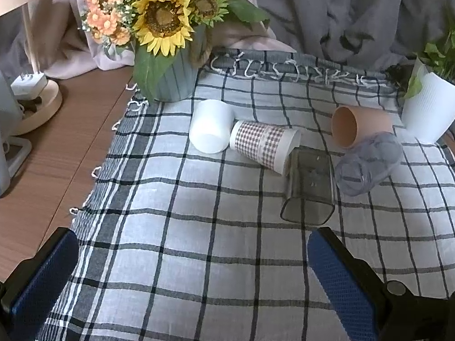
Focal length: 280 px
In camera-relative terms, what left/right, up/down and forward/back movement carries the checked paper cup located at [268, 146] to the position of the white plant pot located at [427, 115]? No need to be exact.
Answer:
36 centimetres to the right / 6 centimetres up / 3 centimetres forward
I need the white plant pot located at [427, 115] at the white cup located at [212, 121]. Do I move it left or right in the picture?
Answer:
Left
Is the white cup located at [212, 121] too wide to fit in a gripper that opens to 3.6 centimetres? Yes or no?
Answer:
Yes
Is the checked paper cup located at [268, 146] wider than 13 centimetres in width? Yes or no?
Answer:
No
